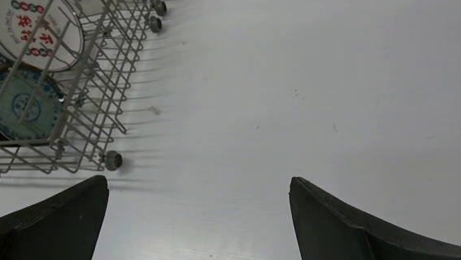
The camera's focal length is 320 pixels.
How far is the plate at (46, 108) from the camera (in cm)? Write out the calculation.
Real size ~ 13.2 cm
Edges: (24, 66), (24, 139)
Size in pixels = 139 - 66 = 73 px
Depth = focal length * real size / size in pixels = 320 * 13.2 / 73 = 57.9 cm
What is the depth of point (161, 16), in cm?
72.2
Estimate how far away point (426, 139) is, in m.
0.423
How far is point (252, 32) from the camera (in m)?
0.609
